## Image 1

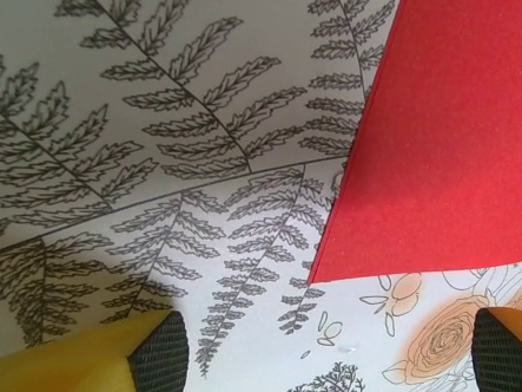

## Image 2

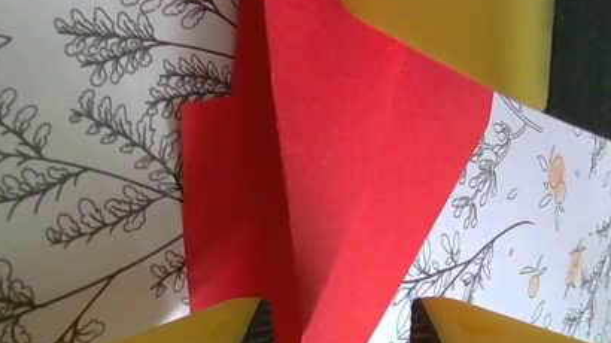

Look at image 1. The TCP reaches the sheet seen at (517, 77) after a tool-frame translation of 46 mm right, 42 mm up and 39 mm forward.
